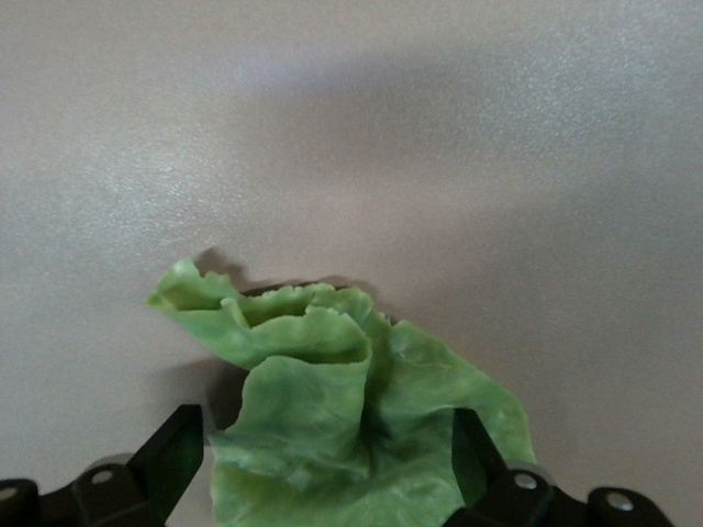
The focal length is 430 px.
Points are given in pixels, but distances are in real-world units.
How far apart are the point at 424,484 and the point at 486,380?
4.3 centimetres

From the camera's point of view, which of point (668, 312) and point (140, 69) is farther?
point (668, 312)

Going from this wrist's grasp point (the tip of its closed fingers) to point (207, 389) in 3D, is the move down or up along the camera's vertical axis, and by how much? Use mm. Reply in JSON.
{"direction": "up", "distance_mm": 21}

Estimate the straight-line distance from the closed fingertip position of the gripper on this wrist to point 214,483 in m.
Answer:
0.04

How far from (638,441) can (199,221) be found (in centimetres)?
17.5

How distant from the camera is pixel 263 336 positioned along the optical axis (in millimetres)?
123

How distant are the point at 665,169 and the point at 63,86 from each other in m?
0.18

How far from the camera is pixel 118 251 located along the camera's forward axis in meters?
0.13

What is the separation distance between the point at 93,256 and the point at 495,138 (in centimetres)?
12.9

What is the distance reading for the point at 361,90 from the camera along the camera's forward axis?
12.3 cm

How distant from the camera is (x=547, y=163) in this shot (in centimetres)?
13.0

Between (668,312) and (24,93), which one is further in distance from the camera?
(668,312)

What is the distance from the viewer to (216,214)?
130 millimetres

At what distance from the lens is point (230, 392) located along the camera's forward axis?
14.5 centimetres

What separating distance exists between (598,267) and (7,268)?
0.19m

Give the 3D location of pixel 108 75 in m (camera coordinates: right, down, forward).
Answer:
(-0.070, -0.055, 0.120)

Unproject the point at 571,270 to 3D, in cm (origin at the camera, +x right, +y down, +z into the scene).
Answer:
(7.1, 0.1, 13.9)

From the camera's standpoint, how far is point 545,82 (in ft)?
0.41

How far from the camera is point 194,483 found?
154 millimetres

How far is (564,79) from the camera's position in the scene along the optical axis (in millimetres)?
125

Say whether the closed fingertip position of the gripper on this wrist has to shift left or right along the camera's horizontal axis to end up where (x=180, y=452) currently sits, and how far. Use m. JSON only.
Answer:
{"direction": "left", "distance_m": 0.044}

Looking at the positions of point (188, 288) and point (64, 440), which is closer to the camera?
point (188, 288)

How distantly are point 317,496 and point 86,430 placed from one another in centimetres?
8.4

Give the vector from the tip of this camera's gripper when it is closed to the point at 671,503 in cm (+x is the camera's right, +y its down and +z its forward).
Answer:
(13.3, 2.9, 0.0)

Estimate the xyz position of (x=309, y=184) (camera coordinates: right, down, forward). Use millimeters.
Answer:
(-14, -25, 129)
